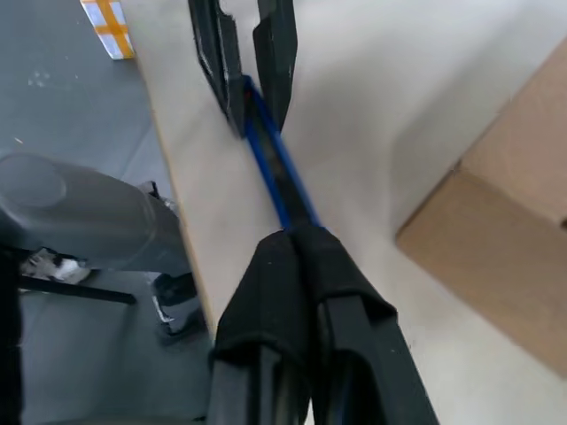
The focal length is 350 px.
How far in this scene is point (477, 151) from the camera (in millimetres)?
93

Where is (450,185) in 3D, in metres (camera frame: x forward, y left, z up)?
(0.098, -0.048, 0.008)

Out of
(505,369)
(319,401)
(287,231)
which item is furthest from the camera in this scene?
(505,369)

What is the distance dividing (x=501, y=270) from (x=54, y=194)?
31.7 centimetres

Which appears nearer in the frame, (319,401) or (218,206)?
(319,401)

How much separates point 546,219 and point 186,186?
0.440ft

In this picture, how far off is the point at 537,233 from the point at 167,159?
149 millimetres

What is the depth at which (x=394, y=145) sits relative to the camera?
6.75 inches

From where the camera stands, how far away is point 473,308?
13.3cm

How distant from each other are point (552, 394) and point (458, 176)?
0.309 feet

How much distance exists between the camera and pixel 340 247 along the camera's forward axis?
7.5 centimetres

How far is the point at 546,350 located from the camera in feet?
0.391

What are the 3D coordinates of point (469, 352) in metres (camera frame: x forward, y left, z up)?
(0.129, -0.071, -0.053)

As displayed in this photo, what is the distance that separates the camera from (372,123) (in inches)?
7.01

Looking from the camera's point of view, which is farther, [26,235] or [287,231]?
[26,235]

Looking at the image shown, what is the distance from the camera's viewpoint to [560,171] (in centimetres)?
8.9

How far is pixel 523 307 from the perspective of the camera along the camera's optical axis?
0.111m

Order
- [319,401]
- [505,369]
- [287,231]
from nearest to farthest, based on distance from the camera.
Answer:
1. [319,401]
2. [287,231]
3. [505,369]

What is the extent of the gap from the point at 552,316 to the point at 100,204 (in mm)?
342

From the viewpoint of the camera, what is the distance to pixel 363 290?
2.49 inches

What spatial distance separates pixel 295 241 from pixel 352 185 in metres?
0.091

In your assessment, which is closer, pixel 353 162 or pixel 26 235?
pixel 353 162

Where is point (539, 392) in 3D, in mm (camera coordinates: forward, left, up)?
(124, -93, -65)
